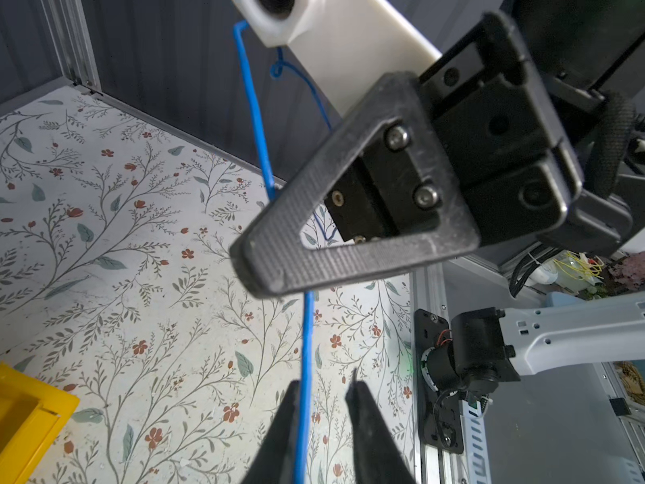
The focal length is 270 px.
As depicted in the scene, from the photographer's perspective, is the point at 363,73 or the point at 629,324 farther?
the point at 629,324

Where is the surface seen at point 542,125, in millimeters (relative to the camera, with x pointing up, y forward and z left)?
(33, 82, -68)

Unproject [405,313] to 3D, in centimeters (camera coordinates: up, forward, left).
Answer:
(-12.2, 49.1, -15.1)

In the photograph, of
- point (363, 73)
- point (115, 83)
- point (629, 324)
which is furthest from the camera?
point (115, 83)

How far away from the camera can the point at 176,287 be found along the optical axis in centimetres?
37.0

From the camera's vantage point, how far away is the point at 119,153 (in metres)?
0.450

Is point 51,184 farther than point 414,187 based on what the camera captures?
Yes

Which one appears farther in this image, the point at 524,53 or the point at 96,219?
the point at 96,219

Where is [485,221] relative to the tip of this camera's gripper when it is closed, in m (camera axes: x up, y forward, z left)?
(0.058, 0.000, -0.056)

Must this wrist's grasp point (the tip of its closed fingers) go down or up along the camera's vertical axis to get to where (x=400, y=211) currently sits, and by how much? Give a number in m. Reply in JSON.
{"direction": "up", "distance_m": 0.061}

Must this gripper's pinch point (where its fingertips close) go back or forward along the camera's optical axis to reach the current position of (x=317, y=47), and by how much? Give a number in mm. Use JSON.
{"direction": "forward", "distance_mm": 21}

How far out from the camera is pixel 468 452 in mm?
397

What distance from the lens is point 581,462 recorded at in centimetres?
46.1

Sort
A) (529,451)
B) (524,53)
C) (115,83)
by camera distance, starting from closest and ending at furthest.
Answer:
(524,53) < (529,451) < (115,83)

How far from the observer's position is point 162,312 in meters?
0.347

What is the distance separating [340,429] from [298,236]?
0.361 metres

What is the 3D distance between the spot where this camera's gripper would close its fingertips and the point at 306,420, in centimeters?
0.8

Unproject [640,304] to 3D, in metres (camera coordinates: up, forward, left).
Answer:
(-0.059, 0.267, -0.320)

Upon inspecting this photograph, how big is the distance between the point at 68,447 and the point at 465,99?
39.8 centimetres

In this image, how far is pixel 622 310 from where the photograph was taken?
0.889 ft

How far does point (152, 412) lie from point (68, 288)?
0.559 feet

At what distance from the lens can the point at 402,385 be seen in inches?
16.31

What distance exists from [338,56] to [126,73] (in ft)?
2.004

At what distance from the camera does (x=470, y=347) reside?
34.2cm

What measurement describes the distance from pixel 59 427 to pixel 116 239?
21.1 centimetres

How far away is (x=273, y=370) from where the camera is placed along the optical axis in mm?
358

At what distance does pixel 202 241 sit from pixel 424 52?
15.43 inches
